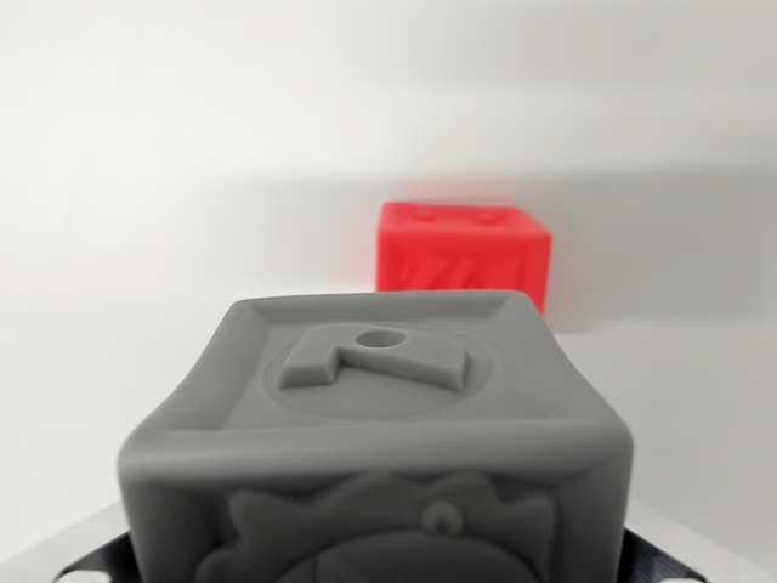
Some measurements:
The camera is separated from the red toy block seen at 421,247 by 189 mm.
